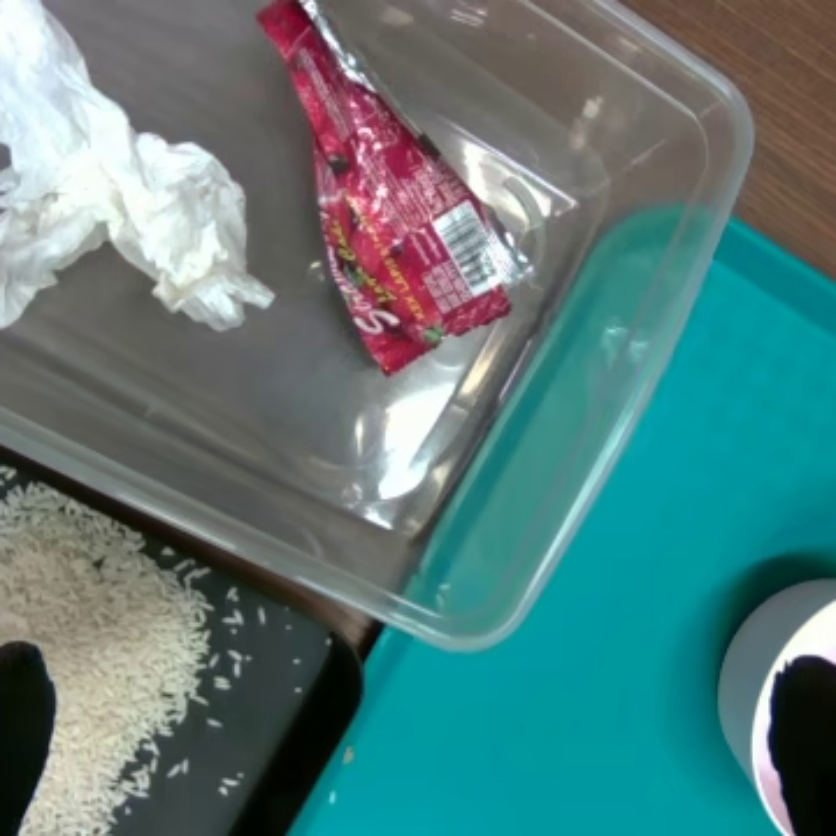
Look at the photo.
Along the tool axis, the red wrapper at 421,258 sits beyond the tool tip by 8.3in.
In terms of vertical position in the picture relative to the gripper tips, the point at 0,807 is further down.
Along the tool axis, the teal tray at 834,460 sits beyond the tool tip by 9.2in.
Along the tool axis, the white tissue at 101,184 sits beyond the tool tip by 7.1in.
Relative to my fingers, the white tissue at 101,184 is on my left.
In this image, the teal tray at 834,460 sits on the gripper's right.
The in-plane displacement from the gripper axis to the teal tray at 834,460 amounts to 7.7in right and 3.8in down.
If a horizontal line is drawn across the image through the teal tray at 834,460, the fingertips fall below it.
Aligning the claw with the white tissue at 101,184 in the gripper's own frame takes 4.0in left and 1.3in up.
